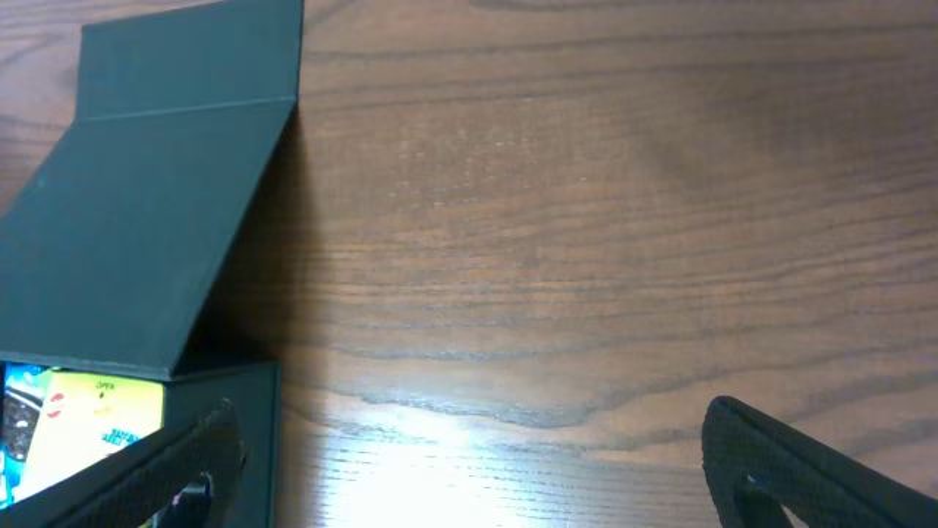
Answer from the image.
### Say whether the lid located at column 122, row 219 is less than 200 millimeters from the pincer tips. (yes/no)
no

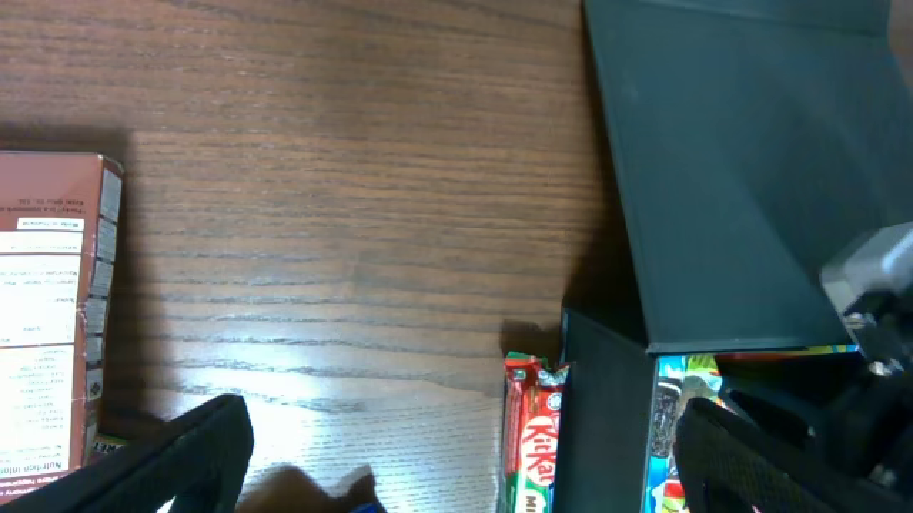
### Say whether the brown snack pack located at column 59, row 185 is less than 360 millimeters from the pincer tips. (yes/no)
yes

